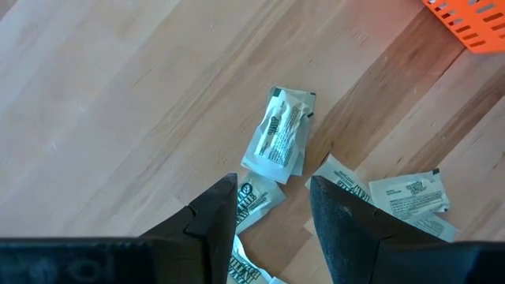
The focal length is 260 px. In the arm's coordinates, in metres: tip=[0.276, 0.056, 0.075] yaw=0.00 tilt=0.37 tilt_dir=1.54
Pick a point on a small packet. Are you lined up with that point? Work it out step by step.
Small packet: at (260, 194)
Going straight down, the gripper lands at: (267, 173)
Offset right in the picture ≈ -0.005 m
Offset up in the picture ≈ -0.016 m
Picture right, in the arm's axes = (cos(yaw), sin(yaw)) = (cos(0.00), sin(0.00)) = (1.000, 0.000)
Picture up, in the arm's axes = (-sin(yaw), cos(yaw)) = (0.000, 1.000)
Move = offset right * picture right + offset up * picture up = -0.005 * (1.000, 0.000) + (-0.016) * (0.000, 1.000) = (-0.005, -0.016) m
New position = tip + move = (0.276, 0.056) + (-0.005, -0.016) = (0.271, 0.040) m
Distance to move = sqrt((-0.005)^2 + (-0.016)^2) = 0.017 m
Lined up (within 0.02 m)? 0.017 < 0.02, so yes
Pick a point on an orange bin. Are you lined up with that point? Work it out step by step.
Orange bin: at (472, 18)
Going straight down, the gripper lands at: (267, 173)
Offset right in the picture ≈ 0.128 m
Offset up in the picture ≈ 0.099 m
Picture right, in the arm's axes = (cos(yaw), sin(yaw)) = (cos(0.00), sin(0.00)) = (1.000, 0.000)
Picture up, in the arm's axes = (-sin(yaw), cos(yaw)) = (0.000, 1.000)
Move = offset right * picture right + offset up * picture up = 0.128 * (1.000, 0.000) + 0.099 * (0.000, 1.000) = (0.128, 0.099) m
New position = tip + move = (0.276, 0.056) + (0.128, 0.099) = (0.404, 0.155) m
Distance to move = sqrt(0.128^2 + 0.099^2) = 0.162 m
Lined up (within 0.02 m)? 0.162 >= 0.02, so no
